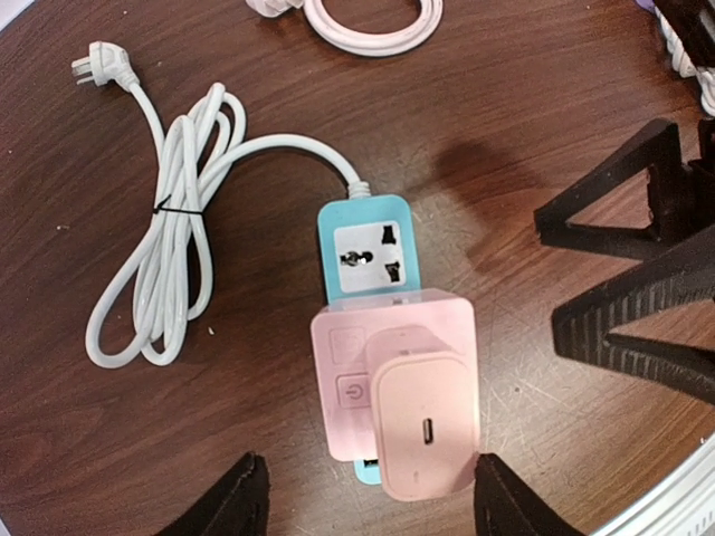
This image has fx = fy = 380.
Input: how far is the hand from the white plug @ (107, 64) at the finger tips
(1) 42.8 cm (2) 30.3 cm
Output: (2) 30.3 cm
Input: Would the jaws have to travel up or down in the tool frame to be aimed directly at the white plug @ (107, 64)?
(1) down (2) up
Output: (2) up
